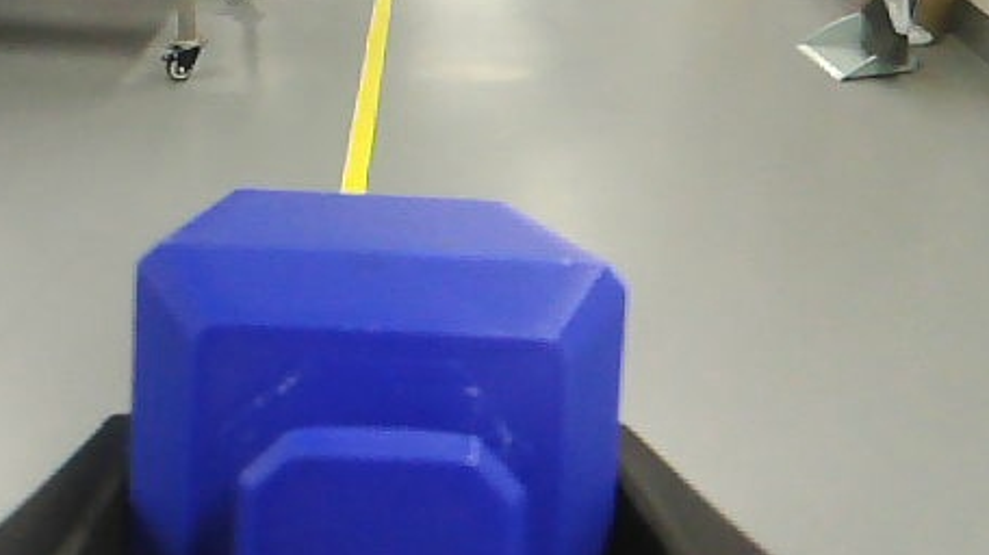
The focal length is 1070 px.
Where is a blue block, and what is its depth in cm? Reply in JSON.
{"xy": [376, 415], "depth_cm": 9.5}
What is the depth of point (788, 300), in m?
1.979
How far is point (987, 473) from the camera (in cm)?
158.9
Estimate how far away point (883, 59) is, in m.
2.905
